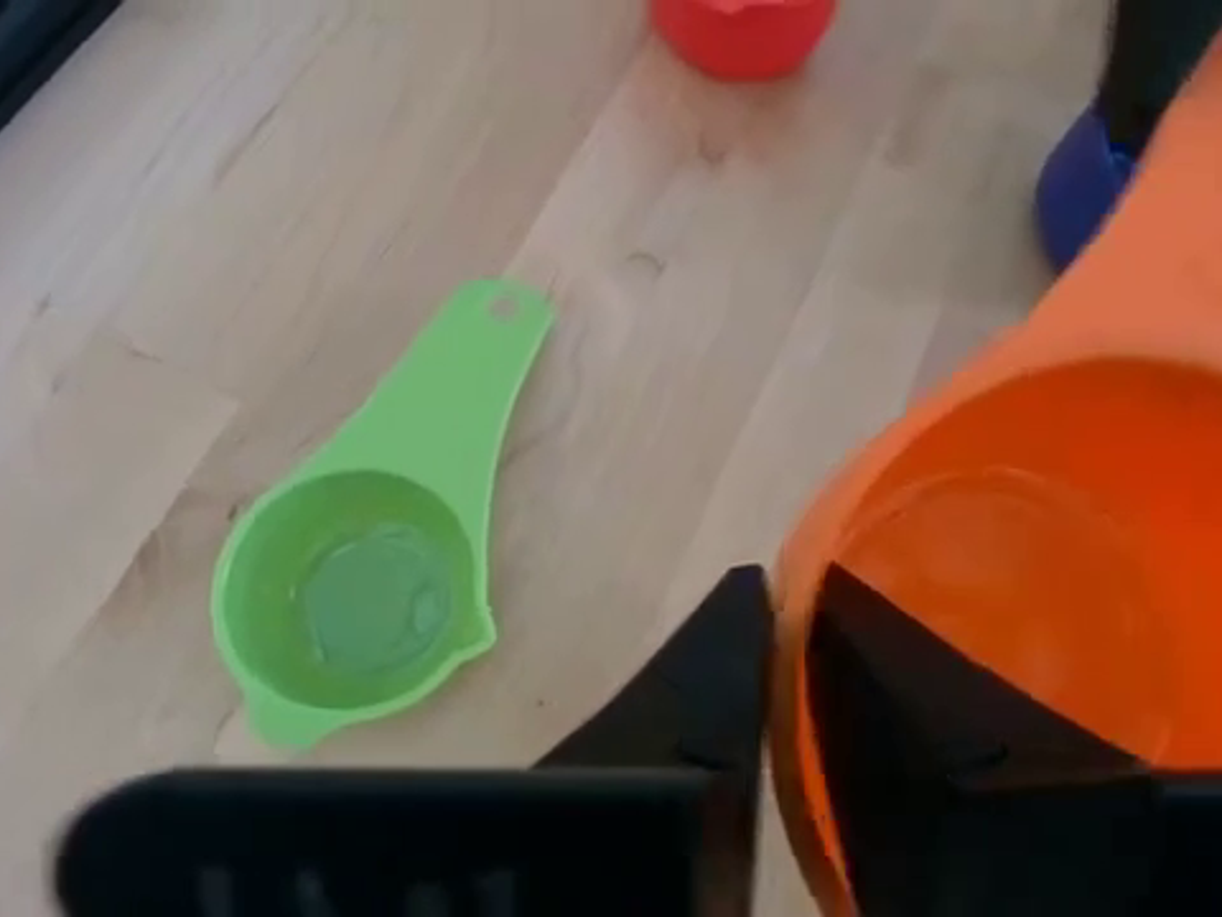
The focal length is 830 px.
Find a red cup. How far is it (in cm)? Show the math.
Position in the image: (744, 42)
Opposite edges: (668, 40), (818, 40)
Apparent span = 818 - 668 = 150 px
Physical span ≈ 5.4 cm
Depth = focal length · physical span / apparent span = 830 · 5.4 / 150 = 29.9 cm
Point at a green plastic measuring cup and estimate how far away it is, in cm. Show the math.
Position in the image: (350, 597)
Opposite edges: (326, 443), (487, 599)
Apparent span = √((487 - 326)² + (599 - 443)²) = 224 px
Physical span ≈ 5.9 cm
Depth = focal length · physical span / apparent span = 830 · 5.9 / 224 = 21.9 cm
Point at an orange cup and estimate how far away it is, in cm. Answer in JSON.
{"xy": [1146, 513], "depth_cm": 11.6}
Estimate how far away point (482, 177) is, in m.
0.278
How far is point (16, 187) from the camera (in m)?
0.250
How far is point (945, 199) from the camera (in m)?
0.307
